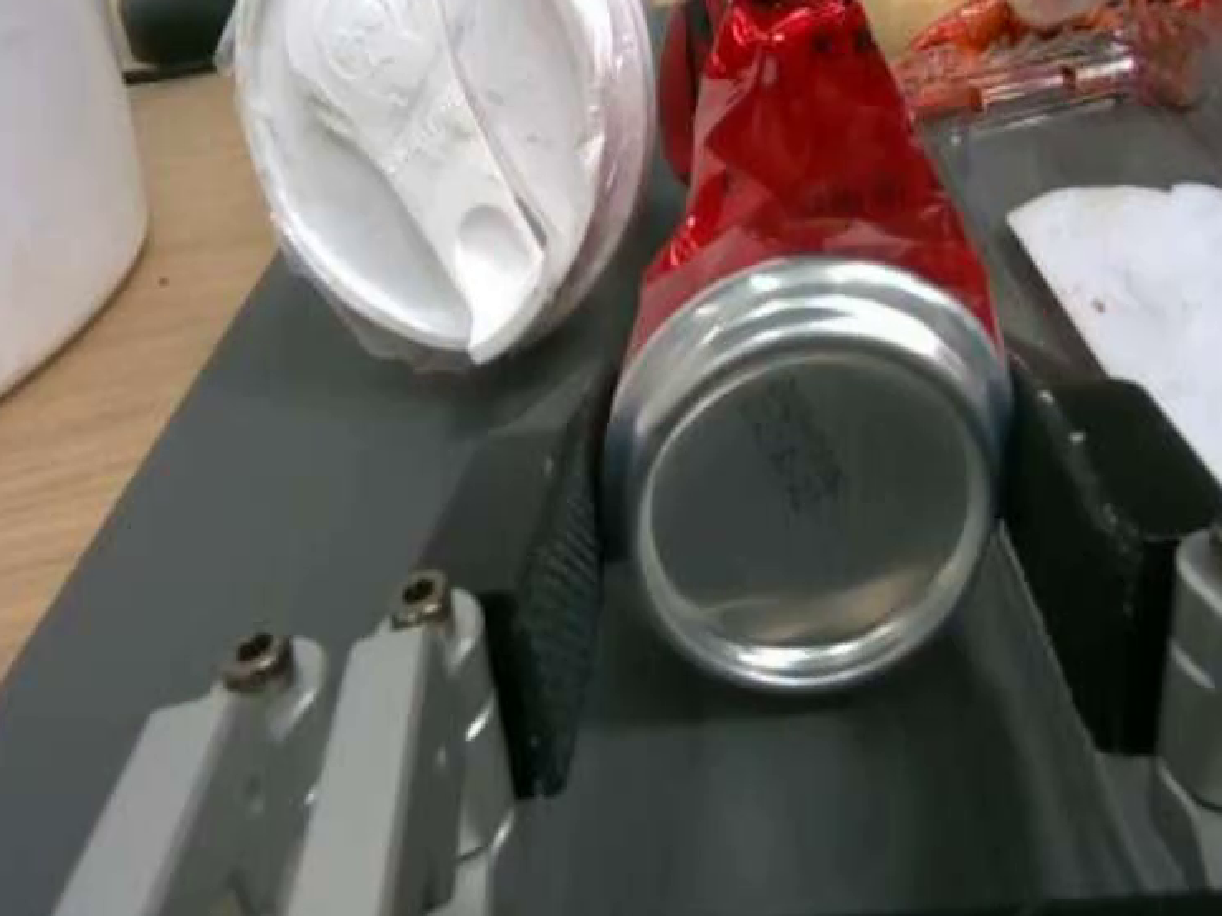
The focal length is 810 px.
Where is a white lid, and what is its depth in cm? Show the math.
Pixel: (442, 43)
Endpoints: (249, 142), (640, 12)
Apparent span = √((640 − 249)² + (142 − 12)²) = 412 px
True span ≈ 8.2 cm
Distance from the camera = focal length × true span / apparent span = 810 × 8.2 / 412 = 16.1 cm
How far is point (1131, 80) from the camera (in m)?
0.246
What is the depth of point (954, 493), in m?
0.105
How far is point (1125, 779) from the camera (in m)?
0.108
